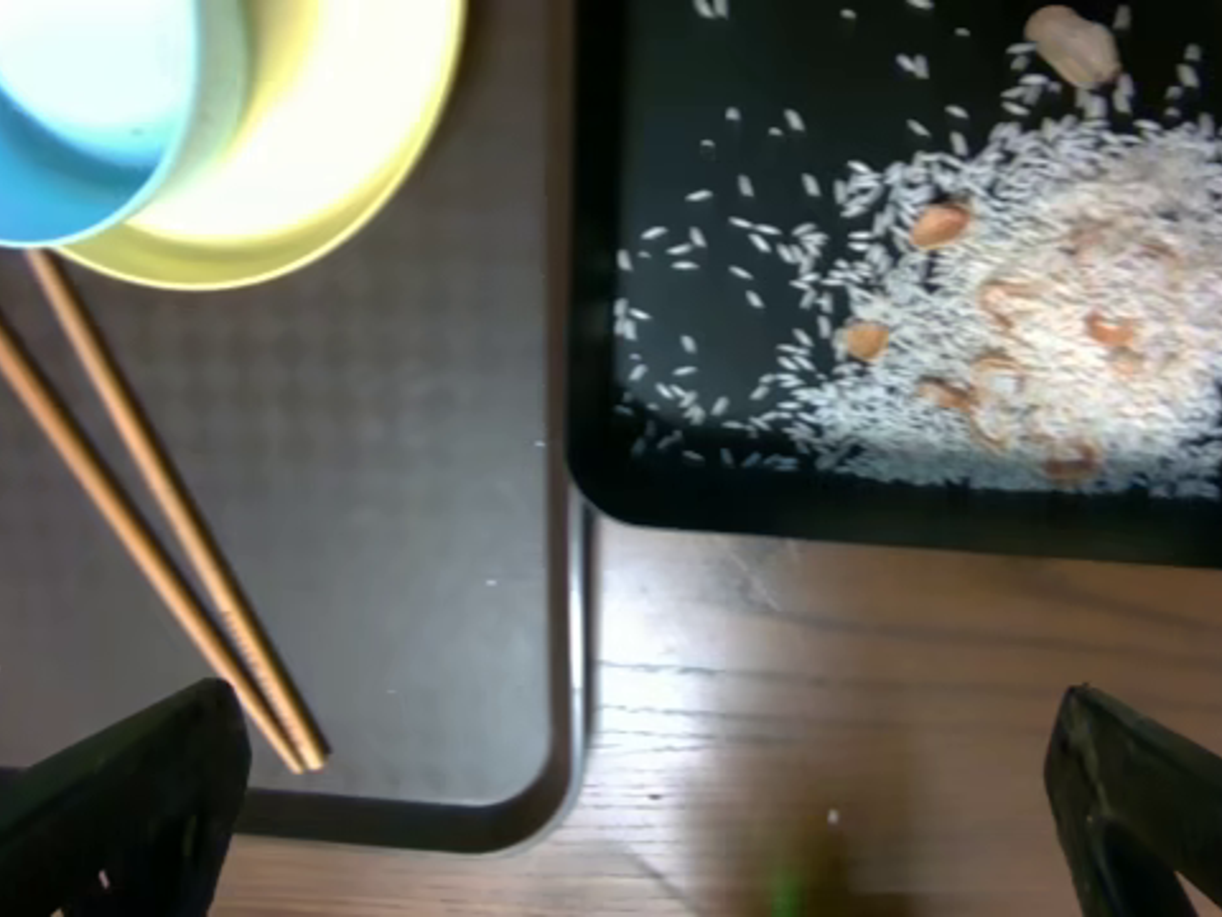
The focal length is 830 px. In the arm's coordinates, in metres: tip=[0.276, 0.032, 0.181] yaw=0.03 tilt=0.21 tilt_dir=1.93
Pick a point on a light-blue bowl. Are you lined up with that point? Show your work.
Light-blue bowl: at (29, 113)
Where the gripper would land: (679, 430)
Offset right in the picture ≈ -0.215 m
Offset up in the picture ≈ 0.102 m
Picture right, in the arm's axes = (cos(yaw), sin(yaw)) = (cos(0.03), sin(0.03)) = (1.000, 0.030)
Picture up, in the arm's axes = (-sin(yaw), cos(yaw)) = (-0.030, 1.000)
Move = offset right × picture right + offset up × picture up = -0.215 × (1.000, 0.030) + 0.102 × (-0.030, 1.000) = (-0.218, 0.096) m
Goal = tip + move = (0.276, 0.032) + (-0.218, 0.096) = (0.058, 0.128) m
Length of the move = √((-0.218)² + 0.096²) = 0.238 m
Lined up (within 0.02 m)? 0.238 ≥ 0.02, so no
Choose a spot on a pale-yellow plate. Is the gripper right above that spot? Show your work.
Pale-yellow plate: at (352, 54)
Where the gripper would land: (679, 430)
Offset right in the picture ≈ -0.104 m
Offset up in the picture ≈ 0.118 m
Picture right, in the arm's axes = (cos(yaw), sin(yaw)) = (cos(0.03), sin(0.03)) = (1.000, 0.030)
Picture up, in the arm's axes = (-sin(yaw), cos(yaw)) = (-0.030, 1.000)
Move = offset right × picture right + offset up × picture up = -0.104 × (1.000, 0.030) + 0.118 × (-0.030, 1.000) = (-0.108, 0.115) m
Goal = tip + move = (0.276, 0.032) + (-0.108, 0.115) = (0.168, 0.147) m
Length of the move = √((-0.108)² + 0.115²) = 0.158 m
Lined up (within 0.02 m)? 0.158 ≥ 0.02, so no
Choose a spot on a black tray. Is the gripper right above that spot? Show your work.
Black tray: at (670, 64)
Where the gripper would land: (679, 430)
Offset right in the picture ≈ -0.005 m
Offset up in the picture ≈ 0.114 m
Picture right, in the arm's axes = (cos(yaw), sin(yaw)) = (cos(0.03), sin(0.03)) = (1.000, 0.030)
Picture up, in the arm's axes = (-sin(yaw), cos(yaw)) = (-0.030, 1.000)
Move = offset right × picture right + offset up × picture up = -0.005 × (1.000, 0.030) + 0.114 × (-0.030, 1.000) = (-0.008, 0.114) m
Goal = tip + move = (0.276, 0.032) + (-0.008, 0.114) = (0.268, 0.146) m
Length of the move = √((-0.008)² + 0.114²) = 0.114 m
Lined up (within 0.02 m)? 0.114 ≥ 0.02, so no
